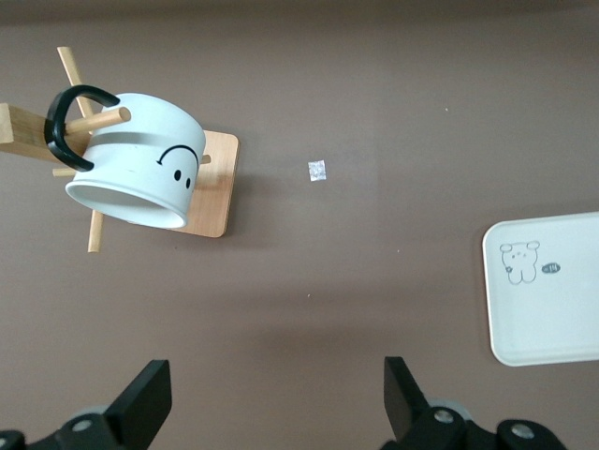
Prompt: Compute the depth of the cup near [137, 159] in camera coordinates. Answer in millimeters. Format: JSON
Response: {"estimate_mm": 258}

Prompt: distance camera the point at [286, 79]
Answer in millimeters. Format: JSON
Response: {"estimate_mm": 553}

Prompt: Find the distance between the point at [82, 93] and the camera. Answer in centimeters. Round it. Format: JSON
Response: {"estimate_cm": 24}

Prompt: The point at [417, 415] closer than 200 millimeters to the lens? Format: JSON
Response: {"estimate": true}

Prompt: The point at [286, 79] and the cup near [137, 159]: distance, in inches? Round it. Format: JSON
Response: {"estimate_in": 14}

